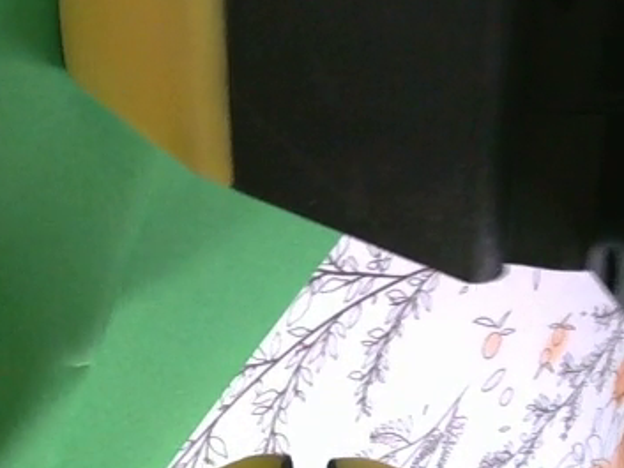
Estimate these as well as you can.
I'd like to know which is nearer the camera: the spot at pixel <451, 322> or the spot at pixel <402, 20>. spot at pixel <402, 20>
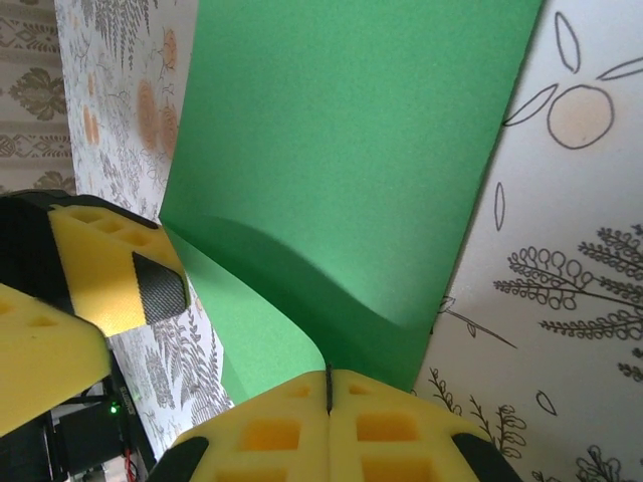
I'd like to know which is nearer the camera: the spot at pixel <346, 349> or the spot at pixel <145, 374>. spot at pixel <346, 349>
